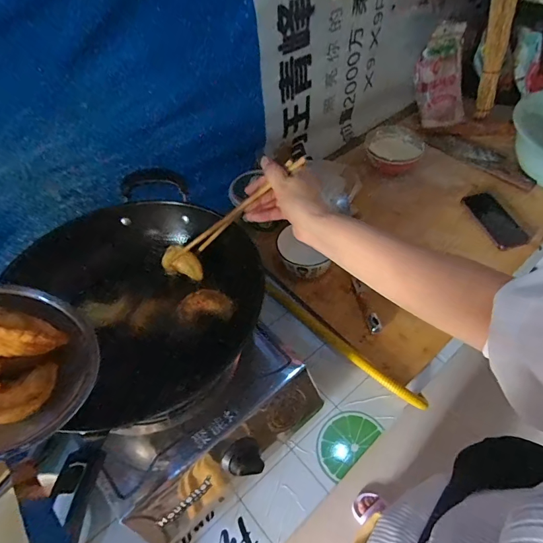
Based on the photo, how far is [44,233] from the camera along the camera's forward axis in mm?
623

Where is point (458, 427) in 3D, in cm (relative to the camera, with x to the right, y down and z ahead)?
(64.0, 53.4, 114.9)

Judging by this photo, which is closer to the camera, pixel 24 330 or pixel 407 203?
pixel 24 330

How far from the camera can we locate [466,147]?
0.948 m

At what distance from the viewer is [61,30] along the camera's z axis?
22.03 inches

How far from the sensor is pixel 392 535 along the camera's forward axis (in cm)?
34.5

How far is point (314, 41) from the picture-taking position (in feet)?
2.355

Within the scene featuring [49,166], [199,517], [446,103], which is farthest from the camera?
[446,103]

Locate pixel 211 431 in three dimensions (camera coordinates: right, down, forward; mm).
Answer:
(-76, 215, 496)

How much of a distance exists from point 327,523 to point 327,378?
70.9 centimetres

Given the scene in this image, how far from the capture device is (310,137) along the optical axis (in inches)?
34.05

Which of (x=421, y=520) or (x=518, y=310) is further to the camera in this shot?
(x=421, y=520)

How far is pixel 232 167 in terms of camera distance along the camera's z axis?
30.69 inches

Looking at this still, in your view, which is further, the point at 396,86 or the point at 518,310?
the point at 396,86

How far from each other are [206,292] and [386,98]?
2.365 ft

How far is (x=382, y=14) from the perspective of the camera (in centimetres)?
78.6

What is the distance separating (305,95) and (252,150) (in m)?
0.156

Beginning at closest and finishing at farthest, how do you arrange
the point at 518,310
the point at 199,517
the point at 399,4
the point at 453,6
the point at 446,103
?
the point at 518,310 → the point at 199,517 → the point at 399,4 → the point at 453,6 → the point at 446,103

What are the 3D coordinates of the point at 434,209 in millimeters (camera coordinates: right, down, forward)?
(380, -139, 824)

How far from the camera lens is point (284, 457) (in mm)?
555

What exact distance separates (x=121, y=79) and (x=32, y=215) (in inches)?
9.32

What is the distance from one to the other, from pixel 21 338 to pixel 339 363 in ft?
1.563

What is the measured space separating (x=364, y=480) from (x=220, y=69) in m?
1.181
